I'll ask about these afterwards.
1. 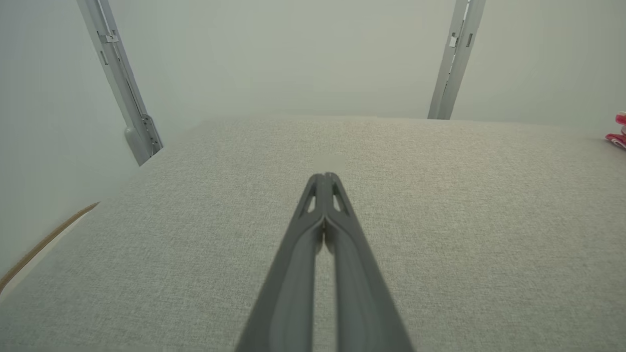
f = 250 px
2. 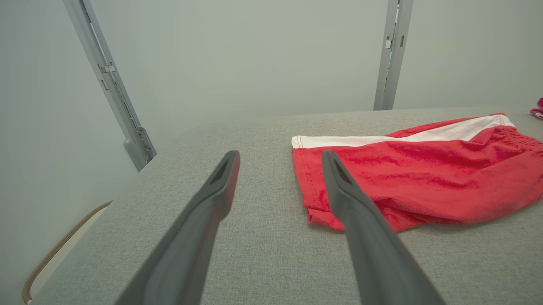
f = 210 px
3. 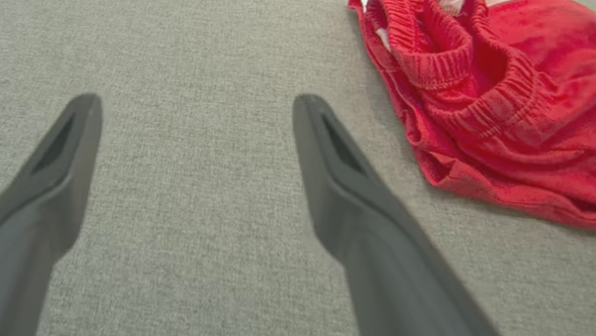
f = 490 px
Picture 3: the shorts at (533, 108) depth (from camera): 9.4 in
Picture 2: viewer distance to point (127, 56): 29.5 in
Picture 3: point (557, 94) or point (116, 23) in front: point (557, 94)
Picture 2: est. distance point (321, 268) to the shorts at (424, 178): 6.5 in
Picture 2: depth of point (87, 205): 23.4 in
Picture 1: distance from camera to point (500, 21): 24.2 in
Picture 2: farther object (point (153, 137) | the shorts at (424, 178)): point (153, 137)
